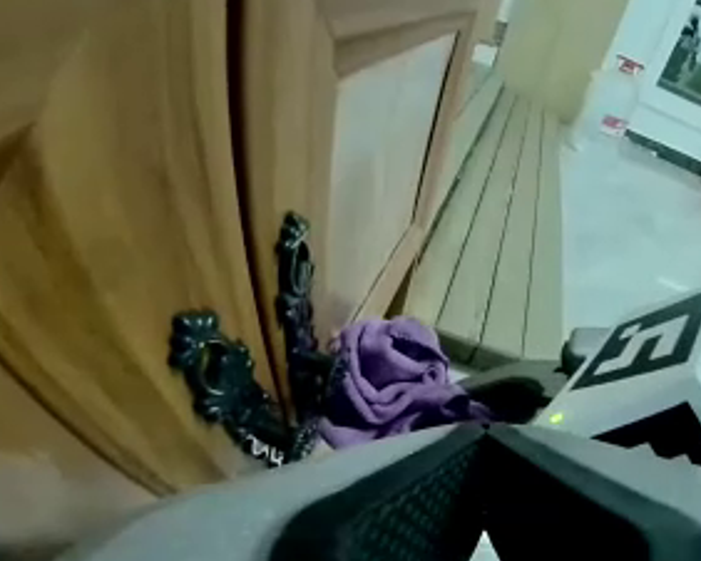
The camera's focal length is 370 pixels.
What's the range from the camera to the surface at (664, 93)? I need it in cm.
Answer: 160.9 centimeters
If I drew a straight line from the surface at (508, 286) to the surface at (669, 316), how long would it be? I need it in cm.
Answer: 71.5 centimeters
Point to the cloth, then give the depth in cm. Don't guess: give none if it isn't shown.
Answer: (394, 371), 22.9 centimeters
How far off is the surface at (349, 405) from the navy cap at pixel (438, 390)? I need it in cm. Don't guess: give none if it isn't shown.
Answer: none
